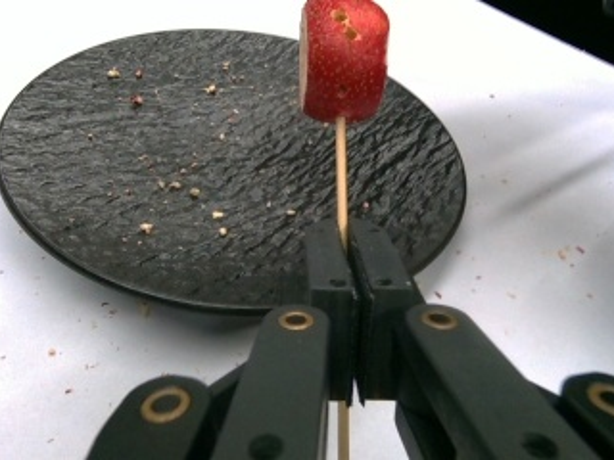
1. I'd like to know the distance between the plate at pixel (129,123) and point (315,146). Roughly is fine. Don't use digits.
four inches
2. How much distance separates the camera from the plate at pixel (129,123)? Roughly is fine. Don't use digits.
eight inches
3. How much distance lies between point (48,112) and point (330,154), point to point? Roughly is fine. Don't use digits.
five inches
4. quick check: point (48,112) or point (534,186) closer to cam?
point (48,112)
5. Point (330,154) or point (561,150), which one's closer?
point (330,154)
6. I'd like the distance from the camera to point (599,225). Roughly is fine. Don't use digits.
nine inches
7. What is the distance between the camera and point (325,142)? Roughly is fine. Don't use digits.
nine inches
